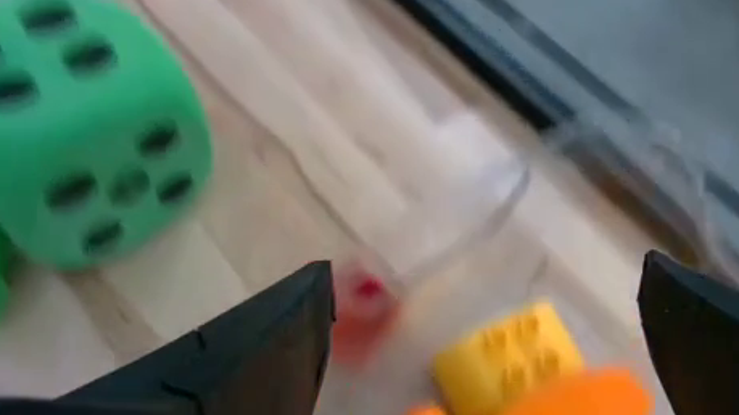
Sliding the small red brick @ (361, 308) toward the yellow brick @ (506, 359)? Push it left or right, as the camera sees it?
right
Splitting the photo down the middle, which half would be wrong to throw away if the yellow brick @ (506, 359) is needed, right or left?
right
